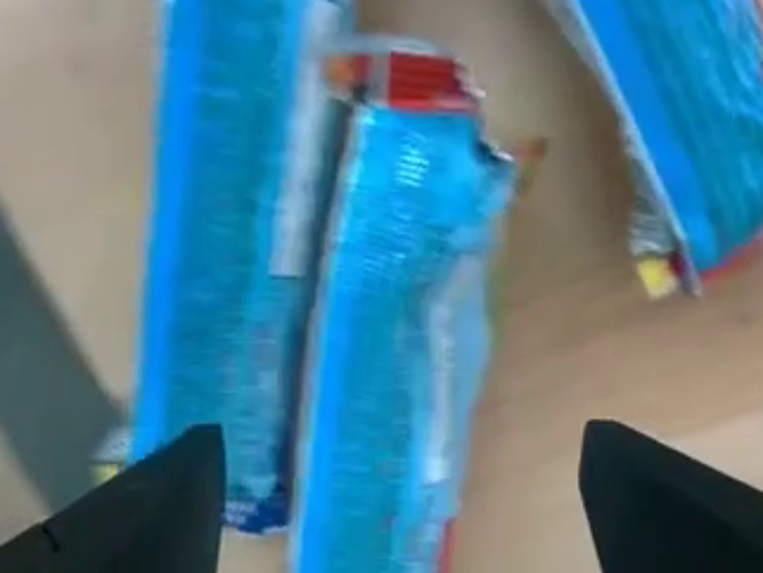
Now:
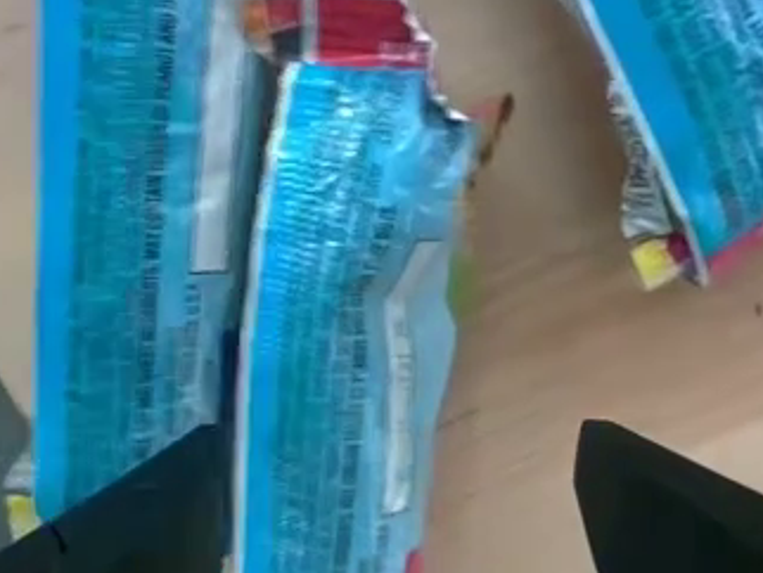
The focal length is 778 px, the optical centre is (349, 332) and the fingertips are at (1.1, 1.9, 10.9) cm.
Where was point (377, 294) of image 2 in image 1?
[430, 298]
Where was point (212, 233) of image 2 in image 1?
[291, 244]
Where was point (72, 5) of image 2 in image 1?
[190, 58]
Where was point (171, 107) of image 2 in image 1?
[264, 142]
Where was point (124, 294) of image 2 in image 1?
[216, 294]
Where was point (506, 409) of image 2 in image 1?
[529, 401]
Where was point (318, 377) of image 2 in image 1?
[377, 366]
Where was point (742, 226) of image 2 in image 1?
[731, 248]
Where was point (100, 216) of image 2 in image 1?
[202, 229]
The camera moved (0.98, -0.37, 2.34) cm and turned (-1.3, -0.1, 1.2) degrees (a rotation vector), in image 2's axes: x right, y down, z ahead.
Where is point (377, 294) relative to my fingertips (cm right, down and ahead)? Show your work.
Match in image 1: (430, 298)
Lens distortion: small
Corrected for the turn = (430, 298) rotated by (1.3, 0.1, -1.2) degrees = (431, 279)
Parallax in x = 431 − 377 = 54 px
Pixels from centre = 431 − 349 = 82 px
Depth = (focal length × move right − pixels from centre × move ahead) ÷ parallax = (778 × 0.98 − 82 × 2.34) ÷ 54 = (762.44 − 191.88) ÷ 54 = 570.56 ÷ 54 = 10.6 cm
Right of the camera = (x − centre x) × depth ÷ focal length = (377 − 349) × 10.6 ÷ 778 = 0.4 cm
Down from the camera = (y − centre y) × depth ÷ focal length = (294 − 332) × 10.6 ÷ 778 = -0.5 cm
Offset = (right, down, depth) − fingertips = (0.4, -0.5, 10.6) − (1.1, 1.9, 10.9) = (-0.7, -2.4, -0.3) cm
Between the fingers? no
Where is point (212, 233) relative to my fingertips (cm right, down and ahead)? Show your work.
Match in image 1: (291, 244)
Lens distortion: small
Corrected for the turn = (291, 244) rotated by (1.3, 0.1, -1.2) degrees = (290, 227)
Parallax in x = 290 − 212 = 78 px
Pixels from centre = 290 − 349 = -59 px
Depth = (focal length × move right − pixels from centre × move ahead) ÷ parallax = (778 × 0.98 − (-59) × 2.34) ÷ 78 = (762.44 − (-138.06)) ÷ 78 = 900.5 ÷ 78 = 11.5 cm
Right of the camera = (x − centre x) × depth ÷ focal length = (212 − 349) × 11.5 ÷ 778 = -2.0 cm
Down from the camera = (y − centre y) × depth ÷ focal length = (233 − 332) × 11.5 ÷ 778 = -1.5 cm
Offset = (right, down, depth) − fingertips = (-2.0, -1.5, 11.5) − (1.1, 1.9, 10.9) = (-3.1, -3.4, 0.6) cm
Between the fingers? no
